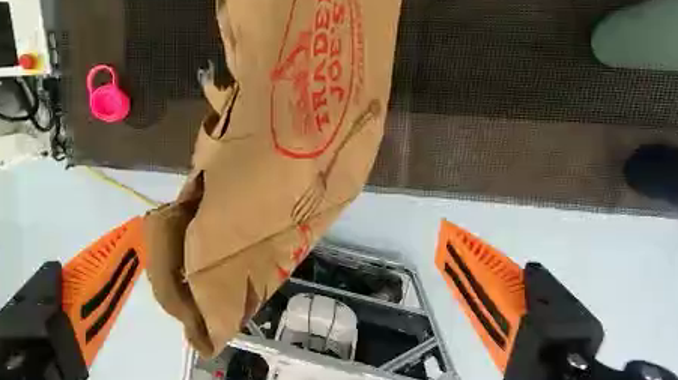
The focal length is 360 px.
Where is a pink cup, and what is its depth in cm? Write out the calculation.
Position in the image: (108, 105)
Edge pixels: (91, 69), (117, 120)
Size in pixels = sqrt((117 - 91)**2 + (120 - 69)**2) = 57 px
Actual size ~ 8.6 cm
Distance from the camera = focal length * actual size / size in pixels = 360 * 8.6 / 57 = 54.3 cm
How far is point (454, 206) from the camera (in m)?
1.17
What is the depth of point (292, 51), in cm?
28.5
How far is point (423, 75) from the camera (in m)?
0.49
